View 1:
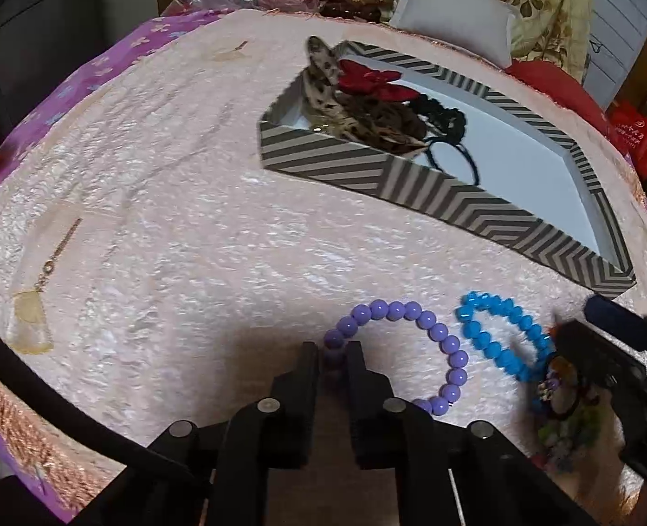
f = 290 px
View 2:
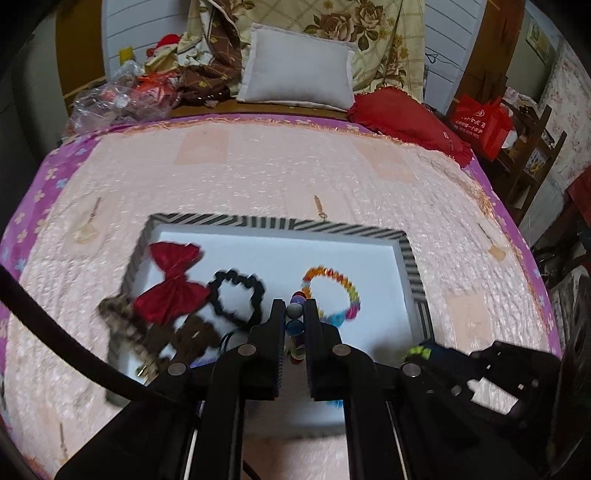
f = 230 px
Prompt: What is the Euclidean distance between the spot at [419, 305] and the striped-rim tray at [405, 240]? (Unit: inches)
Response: Around 3.4 inches.

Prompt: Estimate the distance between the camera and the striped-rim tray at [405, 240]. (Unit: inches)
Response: Around 10.6 inches.

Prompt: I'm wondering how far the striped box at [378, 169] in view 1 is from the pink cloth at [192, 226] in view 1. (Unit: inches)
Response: Around 4.4 inches.

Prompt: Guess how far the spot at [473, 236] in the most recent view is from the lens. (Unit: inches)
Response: Around 13.9 inches.

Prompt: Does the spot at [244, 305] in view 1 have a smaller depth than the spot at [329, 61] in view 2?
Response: Yes.

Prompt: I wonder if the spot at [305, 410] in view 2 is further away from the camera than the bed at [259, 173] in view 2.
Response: No.

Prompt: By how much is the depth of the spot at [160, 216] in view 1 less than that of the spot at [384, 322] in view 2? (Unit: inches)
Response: 3.2 inches.

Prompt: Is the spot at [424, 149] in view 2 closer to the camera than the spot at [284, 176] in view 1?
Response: No.

